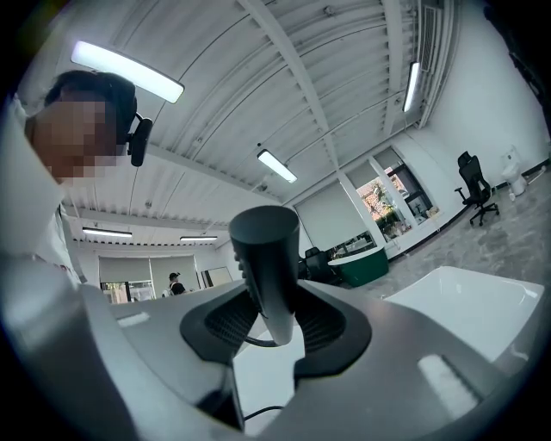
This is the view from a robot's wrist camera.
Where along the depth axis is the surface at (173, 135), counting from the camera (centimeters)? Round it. approx. 118 centimeters
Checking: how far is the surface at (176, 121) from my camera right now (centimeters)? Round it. approx. 105 centimeters
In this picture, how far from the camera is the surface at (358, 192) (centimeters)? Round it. approx. 308 centimeters
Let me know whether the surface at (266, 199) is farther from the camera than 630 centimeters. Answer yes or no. no
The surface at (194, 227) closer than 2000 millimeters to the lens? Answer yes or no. no
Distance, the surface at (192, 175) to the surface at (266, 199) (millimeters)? approx. 1894 millimeters
